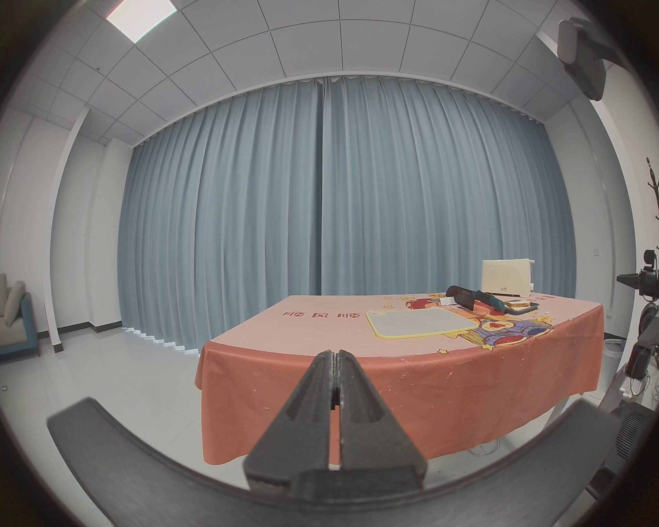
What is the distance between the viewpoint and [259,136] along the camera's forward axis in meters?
1.416

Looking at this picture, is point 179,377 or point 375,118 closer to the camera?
point 179,377

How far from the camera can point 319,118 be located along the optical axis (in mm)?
1362

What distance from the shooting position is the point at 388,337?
1.089 feet

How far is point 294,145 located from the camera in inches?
53.57

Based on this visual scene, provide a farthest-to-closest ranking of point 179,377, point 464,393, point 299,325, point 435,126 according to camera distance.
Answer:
point 435,126, point 179,377, point 299,325, point 464,393

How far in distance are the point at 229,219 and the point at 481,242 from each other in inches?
84.09

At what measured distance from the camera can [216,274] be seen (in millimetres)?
1392

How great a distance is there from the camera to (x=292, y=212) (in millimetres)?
1336

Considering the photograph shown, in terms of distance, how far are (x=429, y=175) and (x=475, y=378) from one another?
1476 mm

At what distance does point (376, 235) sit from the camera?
4.176ft

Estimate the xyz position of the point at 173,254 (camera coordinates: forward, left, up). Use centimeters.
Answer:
(142.9, 153.5, 8.5)

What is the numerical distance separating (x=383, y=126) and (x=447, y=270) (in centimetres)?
132.5

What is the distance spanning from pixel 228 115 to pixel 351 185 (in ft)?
5.462

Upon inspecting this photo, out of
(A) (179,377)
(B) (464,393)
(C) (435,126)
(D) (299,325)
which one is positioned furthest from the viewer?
(C) (435,126)

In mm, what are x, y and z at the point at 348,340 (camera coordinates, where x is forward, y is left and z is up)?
(331, -39, -152)

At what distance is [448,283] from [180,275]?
92.38 inches

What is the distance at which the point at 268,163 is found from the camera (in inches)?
53.21

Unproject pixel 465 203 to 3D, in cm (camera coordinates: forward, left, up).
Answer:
(119.4, -111.5, 48.1)

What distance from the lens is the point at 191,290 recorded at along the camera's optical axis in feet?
4.566

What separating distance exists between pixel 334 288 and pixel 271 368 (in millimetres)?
1054

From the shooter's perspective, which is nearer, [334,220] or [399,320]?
[399,320]

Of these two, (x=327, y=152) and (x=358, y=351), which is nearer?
(x=358, y=351)
